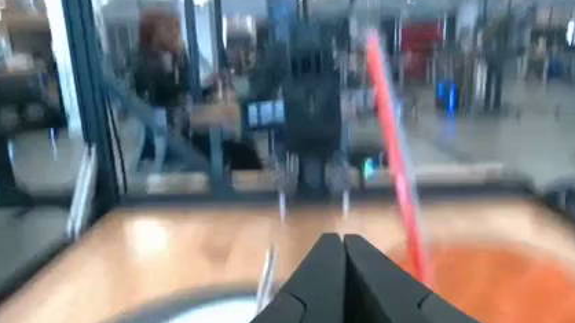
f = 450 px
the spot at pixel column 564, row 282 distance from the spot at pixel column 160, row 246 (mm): 459
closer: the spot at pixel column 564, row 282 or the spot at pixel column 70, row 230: spot at pixel column 564, row 282
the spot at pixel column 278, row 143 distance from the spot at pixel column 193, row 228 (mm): 166
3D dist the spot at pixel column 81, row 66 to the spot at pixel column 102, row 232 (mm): 226
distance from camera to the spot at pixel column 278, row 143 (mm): 632
